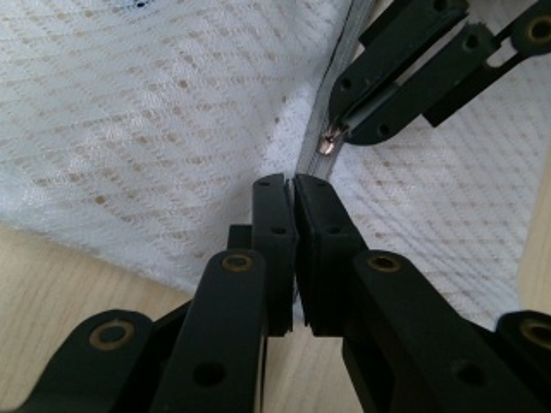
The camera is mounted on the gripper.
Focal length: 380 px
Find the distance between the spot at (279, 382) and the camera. 0.106 metres.
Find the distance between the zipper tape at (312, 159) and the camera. 0.108 metres.
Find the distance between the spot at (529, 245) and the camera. 0.130 metres.
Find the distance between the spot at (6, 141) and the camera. 0.089 metres.
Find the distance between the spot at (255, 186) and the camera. 0.082 metres.
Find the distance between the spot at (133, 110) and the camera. 0.093 metres.
